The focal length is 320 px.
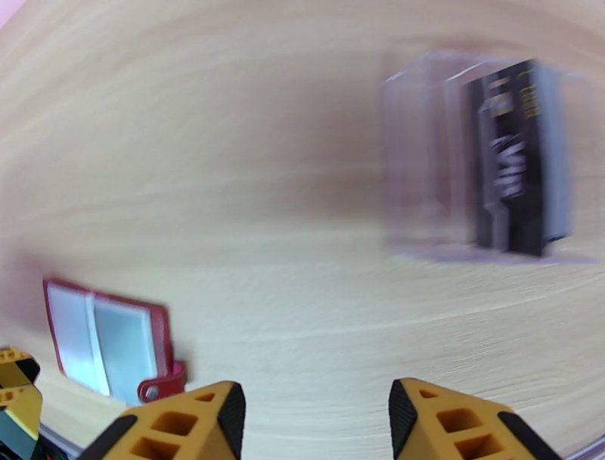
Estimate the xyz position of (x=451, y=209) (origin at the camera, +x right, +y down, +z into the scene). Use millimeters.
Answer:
(83, -17, 179)

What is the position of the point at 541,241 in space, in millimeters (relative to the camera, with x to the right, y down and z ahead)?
(102, 2, 114)

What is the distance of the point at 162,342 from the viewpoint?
0.203 meters

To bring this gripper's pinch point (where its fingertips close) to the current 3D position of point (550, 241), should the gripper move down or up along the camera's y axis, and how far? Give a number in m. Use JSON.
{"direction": "up", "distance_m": 0.047}

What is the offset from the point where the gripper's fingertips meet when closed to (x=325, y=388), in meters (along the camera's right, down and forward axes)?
(0.006, 0.052, 0.107)

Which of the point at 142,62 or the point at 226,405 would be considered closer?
the point at 226,405

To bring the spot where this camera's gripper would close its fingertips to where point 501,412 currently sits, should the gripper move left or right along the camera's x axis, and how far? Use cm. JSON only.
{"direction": "right", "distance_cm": 4.5}

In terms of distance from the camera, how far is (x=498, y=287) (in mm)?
179

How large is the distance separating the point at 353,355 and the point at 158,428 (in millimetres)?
150

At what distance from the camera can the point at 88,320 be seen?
206 millimetres

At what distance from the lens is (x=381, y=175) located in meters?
0.182

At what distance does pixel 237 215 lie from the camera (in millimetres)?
193

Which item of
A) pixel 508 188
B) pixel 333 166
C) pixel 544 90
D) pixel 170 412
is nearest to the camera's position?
pixel 170 412

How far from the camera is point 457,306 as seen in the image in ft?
0.602

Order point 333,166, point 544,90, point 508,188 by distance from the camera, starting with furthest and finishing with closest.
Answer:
point 333,166
point 508,188
point 544,90

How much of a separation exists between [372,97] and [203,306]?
17.2 centimetres

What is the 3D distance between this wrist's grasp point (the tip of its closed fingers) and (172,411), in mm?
45

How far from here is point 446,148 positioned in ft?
0.577

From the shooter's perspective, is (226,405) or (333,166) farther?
(333,166)

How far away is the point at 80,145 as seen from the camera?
7.96 inches

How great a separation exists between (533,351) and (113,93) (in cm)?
38.1

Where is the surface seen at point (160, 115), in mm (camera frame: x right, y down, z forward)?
(-107, -86, 192)

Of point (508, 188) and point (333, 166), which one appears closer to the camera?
point (508, 188)

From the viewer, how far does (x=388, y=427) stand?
0.641 feet

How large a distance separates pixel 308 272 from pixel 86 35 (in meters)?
0.312

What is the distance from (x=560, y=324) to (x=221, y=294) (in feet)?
0.817
